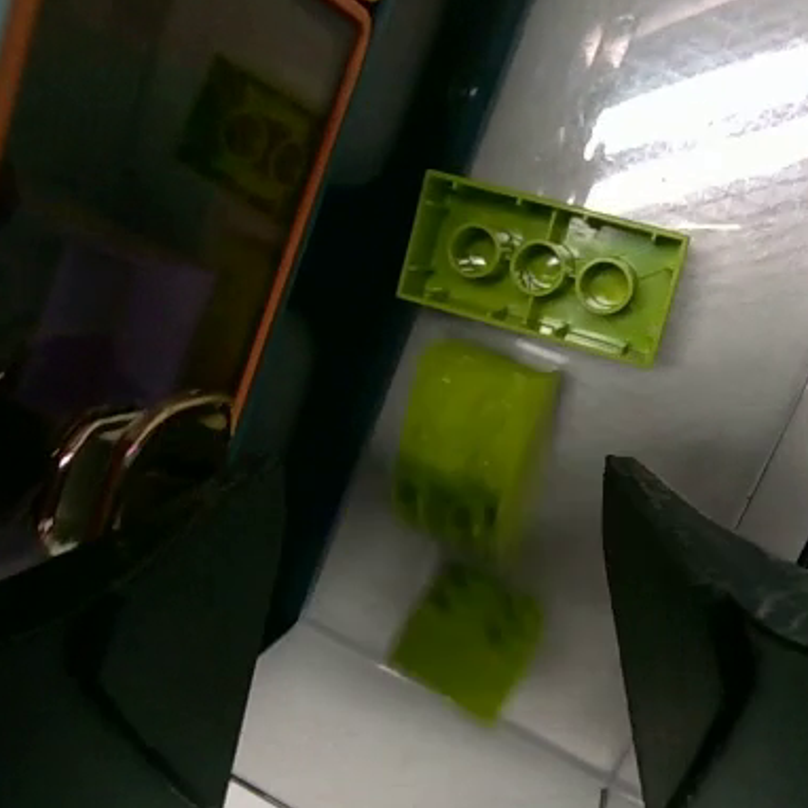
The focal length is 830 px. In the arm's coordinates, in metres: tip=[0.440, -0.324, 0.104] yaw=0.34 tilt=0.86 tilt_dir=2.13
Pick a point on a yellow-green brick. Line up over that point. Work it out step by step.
Yellow-green brick: pixel (542, 269)
Spot straight below the gripper: (512, 434)
Error right in the picture ≈ 0.006 m
Error up in the picture ≈ 0.041 m
Picture right, in the arm's axes = (cos(yaw), sin(yaw)) = (cos(0.34), sin(0.34)) = (0.943, 0.333)
Picture up, in the arm's axes = (-sin(yaw), cos(yaw)) = (-0.333, 0.943)
Move = error right × picture right + error up × picture up = 0.006 × (0.943, 0.333) + 0.041 × (-0.333, 0.943) = (-0.008, 0.041) m
Target = tip + move = (0.440, -0.324) + (-0.008, 0.041) = (0.432, -0.283) m
Length of the move = √((-0.008)² + 0.041²) = 0.042 m
Lined up before the move (within 0.02 m)? 0.042 ≥ 0.02, so no
